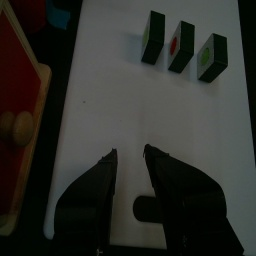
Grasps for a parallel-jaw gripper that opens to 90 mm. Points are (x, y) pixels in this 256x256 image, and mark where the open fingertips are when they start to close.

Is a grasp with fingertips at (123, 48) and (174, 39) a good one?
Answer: No

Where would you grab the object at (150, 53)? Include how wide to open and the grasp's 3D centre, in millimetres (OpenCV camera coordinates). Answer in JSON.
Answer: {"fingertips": [[135, 39], [165, 49]], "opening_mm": 44, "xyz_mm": [31, -90, 215]}

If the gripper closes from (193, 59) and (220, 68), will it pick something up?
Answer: Yes

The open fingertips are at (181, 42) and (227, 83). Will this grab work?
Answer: No

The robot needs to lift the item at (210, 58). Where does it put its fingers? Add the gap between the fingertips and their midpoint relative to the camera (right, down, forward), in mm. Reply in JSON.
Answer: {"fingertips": [[198, 38], [216, 91]], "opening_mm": 67, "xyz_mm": [116, -74, 225]}

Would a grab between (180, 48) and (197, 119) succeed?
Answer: No

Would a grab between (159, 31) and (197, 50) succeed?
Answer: No

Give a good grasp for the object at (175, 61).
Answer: [[172, 21], [183, 88]]

